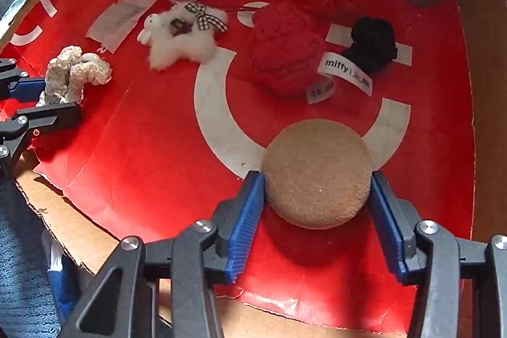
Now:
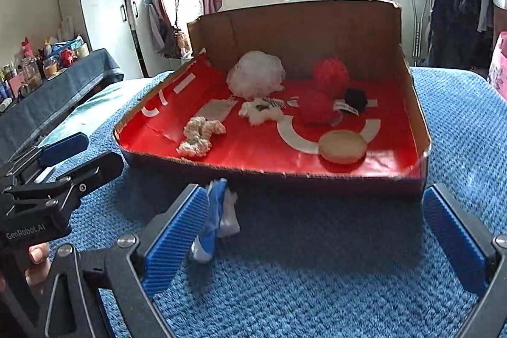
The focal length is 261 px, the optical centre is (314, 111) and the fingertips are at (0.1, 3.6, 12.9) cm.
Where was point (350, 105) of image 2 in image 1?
[356, 63]
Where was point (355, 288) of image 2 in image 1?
out of view
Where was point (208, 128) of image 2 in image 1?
[76, 77]
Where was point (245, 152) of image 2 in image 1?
[125, 134]
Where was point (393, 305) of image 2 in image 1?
out of view
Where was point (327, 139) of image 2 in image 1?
[287, 146]
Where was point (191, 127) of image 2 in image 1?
[52, 72]
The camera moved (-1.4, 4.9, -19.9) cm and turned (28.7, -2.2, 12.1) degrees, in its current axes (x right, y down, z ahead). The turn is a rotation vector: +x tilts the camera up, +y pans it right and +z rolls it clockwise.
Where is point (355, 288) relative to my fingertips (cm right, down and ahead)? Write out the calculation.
Match in image 1: out of view, so can't triangulate
Estimated depth ≈ 16.0 cm
Right of the camera ≈ 3.0 cm
Down from the camera ≈ 13.1 cm
Offset = (right, down, depth) - fingertips = (3.0, 13.1, 16.0) - (0.1, 3.6, 12.9) = (2.9, 9.5, 3.1) cm
If I closed now, would that point be between the fingertips? no
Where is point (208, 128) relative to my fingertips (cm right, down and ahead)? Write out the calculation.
Match in image 1: (76, 77)
Lens distortion: large, but it mostly cancels out here
Corrected for the turn = (76, 77) rotated by (-28.7, 2.2, -12.1) degrees = (80, 267)
Disparity in y = 267 - 128 = 139 px
Pixels from centre = 267 - 111 = 156 px
Depth = (focal length · move down - pixels from centre · move ahead) / disparity = (261 · 4.9 - 156 · (-19.9)) / 139 = (1278.9 - (-3104.4)) / 139 = 4383.3 / 139 = 31.5 cm
Right of the camera ≈ -13.7 cm
Down from the camera ≈ 2.1 cm
Offset = (right, down, depth) - fingertips = (-13.7, 2.1, 31.5) - (0.1, 3.6, 12.9) = (-13.8, -1.5, 18.6) cm
If I closed now, would that point be between the fingertips? no
